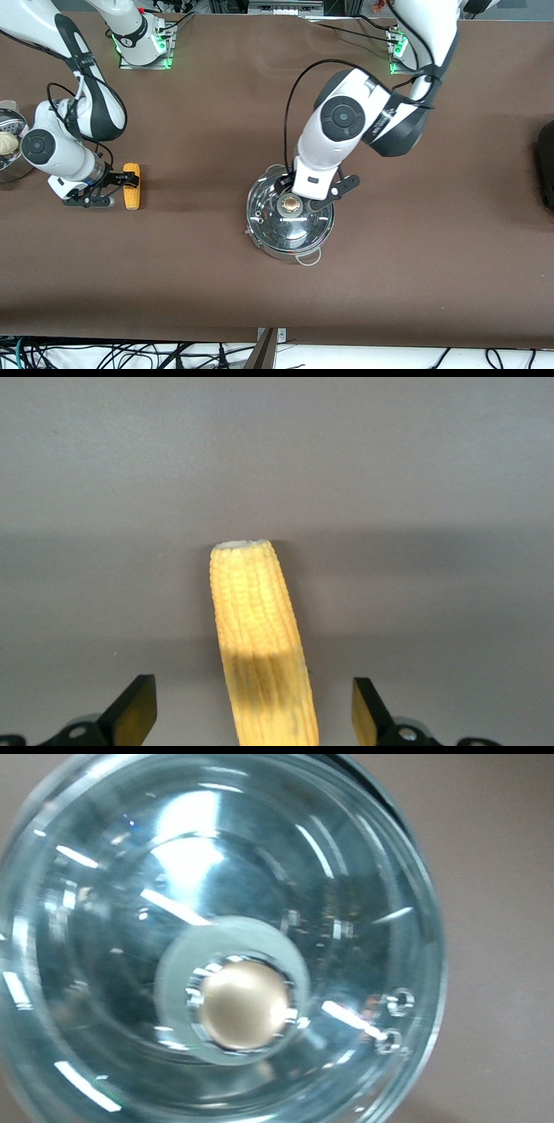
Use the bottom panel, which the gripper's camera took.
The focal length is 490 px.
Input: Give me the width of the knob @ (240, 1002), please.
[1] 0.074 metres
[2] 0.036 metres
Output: [2]
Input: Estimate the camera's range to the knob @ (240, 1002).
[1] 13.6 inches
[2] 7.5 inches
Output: [2]
